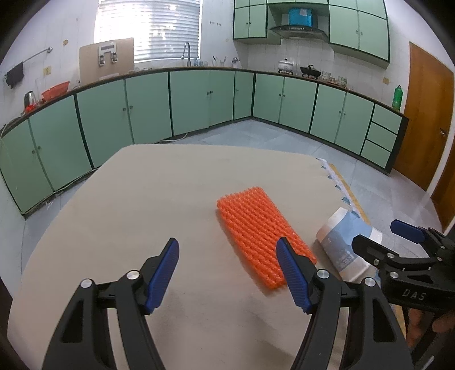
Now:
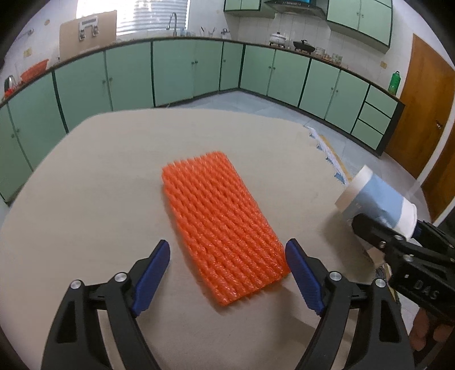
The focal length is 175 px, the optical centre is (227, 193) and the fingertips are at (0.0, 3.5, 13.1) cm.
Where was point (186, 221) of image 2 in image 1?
[241, 236]
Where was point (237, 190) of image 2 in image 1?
[274, 213]
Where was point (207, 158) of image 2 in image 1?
[249, 192]
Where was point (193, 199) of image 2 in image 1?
[244, 221]
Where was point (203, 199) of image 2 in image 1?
[251, 220]
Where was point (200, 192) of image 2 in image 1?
[248, 216]
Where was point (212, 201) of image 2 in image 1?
[257, 221]
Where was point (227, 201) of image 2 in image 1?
[267, 221]
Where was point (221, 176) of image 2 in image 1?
[261, 204]
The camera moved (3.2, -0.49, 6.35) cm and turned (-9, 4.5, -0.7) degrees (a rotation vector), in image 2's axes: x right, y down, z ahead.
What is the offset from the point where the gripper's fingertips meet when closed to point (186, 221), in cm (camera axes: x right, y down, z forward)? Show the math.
Match in image 1: (241, 236)
Lens distortion: small
With the camera's turn undone = (241, 236) rotated by (9, -4.5, 0.7) degrees = (227, 208)
Shift in x = 227 - 186 = 41 px
Pixels from centre = 227 - 227 = 0 px
Depth = (focal length · move right - pixels from centre · move ahead) / shift = (175 · 3.2 - 0 · 6.35) / 41 = (560 - 0) / 41 = 560 / 41 = 13.7 cm
Right of the camera ≈ -3.4 cm
Down from the camera ≈ 2.2 cm
Offset = (right, down, depth) - fingertips = (-3.4, 2.2, 13.7) - (0.0, 3.5, 13.1) = (-3.4, -1.3, 0.6) cm
Would closing now pinch that exact spot? maybe
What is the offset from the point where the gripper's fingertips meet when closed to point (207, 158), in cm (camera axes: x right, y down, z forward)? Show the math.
Match in image 1: (249, 192)
Lens distortion: small
With the camera's turn undone = (249, 192) rotated by (9, -4.5, 0.7) degrees = (235, 165)
Shift in x = 235 - 207 = 28 px
Pixels from centre = 235 - 227 = 8 px
Depth = (focal length · move right - pixels from centre · move ahead) / shift = (175 · 3.2 - 8 · 6.35) / 28 = (560 - 50.8) / 28 = 509.2 / 28 = 18.2 cm
Right of the camera ≈ -2.2 cm
Down from the camera ≈ -3.8 cm
Offset = (right, down, depth) - fingertips = (-2.2, -3.8, 18.2) - (0.0, 3.5, 13.1) = (-2.2, -7.3, 5.1) cm
Would closing now pinch that exact spot? no
